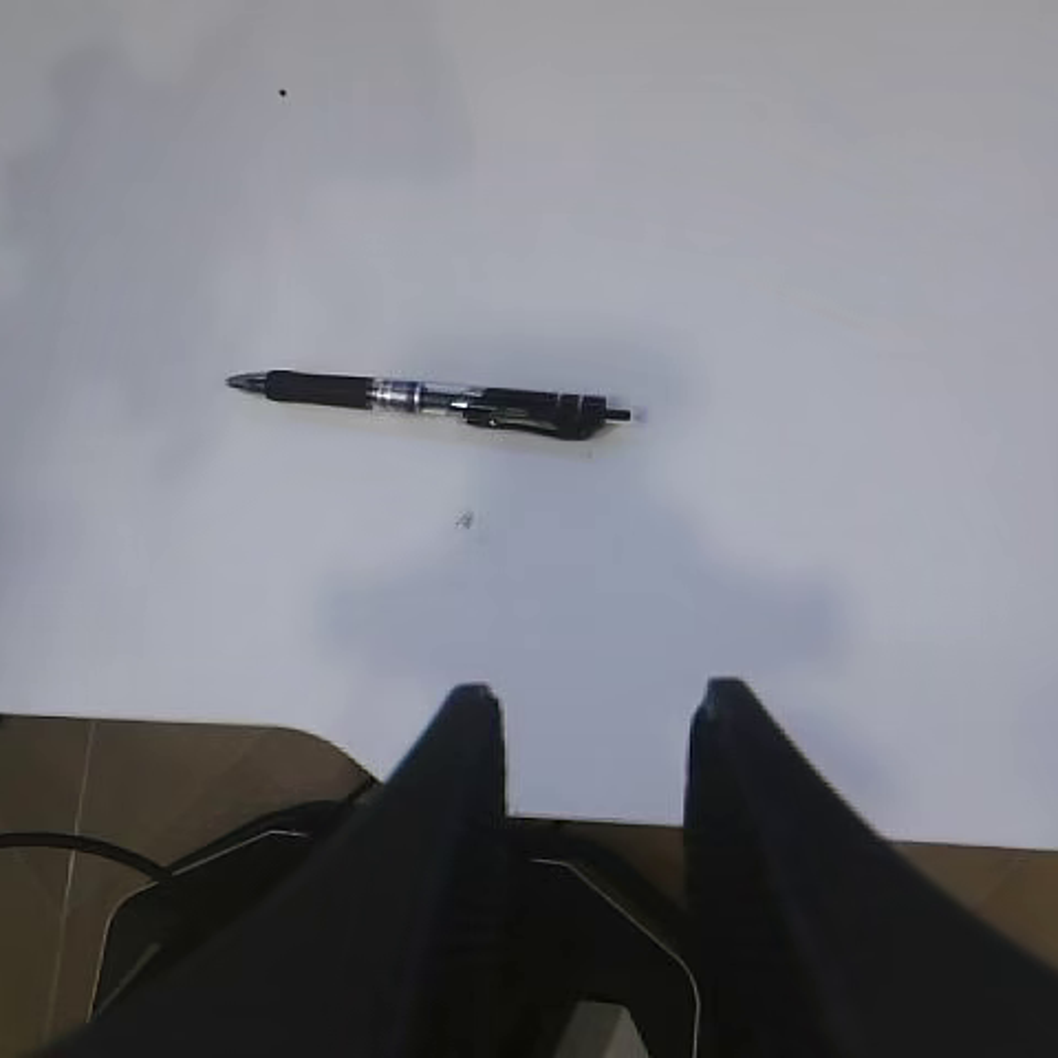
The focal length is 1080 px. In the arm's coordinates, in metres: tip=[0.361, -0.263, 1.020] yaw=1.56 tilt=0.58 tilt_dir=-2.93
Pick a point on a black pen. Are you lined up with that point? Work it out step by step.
Black pen: pixel (567, 417)
Where the gripper would land: (679, 660)
Gap right in the picture: about -0.037 m
Gap up in the picture: about 0.083 m
Picture right, in the arm's axes = (cos(yaw), sin(yaw)) = (cos(1.56), sin(1.56)) = (0.011, 1.000)
Picture up, in the arm's axes = (-sin(yaw), cos(yaw)) = (-1.000, 0.011)
Move = gap right * picture right + gap up * picture up = -0.037 * (0.011, 1.000) + 0.083 * (-1.000, 0.011) = (-0.083, -0.036) m
New position = tip + move = (0.361, -0.263) + (-0.083, -0.036) = (0.278, -0.299) m
Distance to move = sqrt((-0.083)^2 + (-0.036)^2) = 0.090 m
Lined up (within 0.02 m)? 0.090 >= 0.02, so no
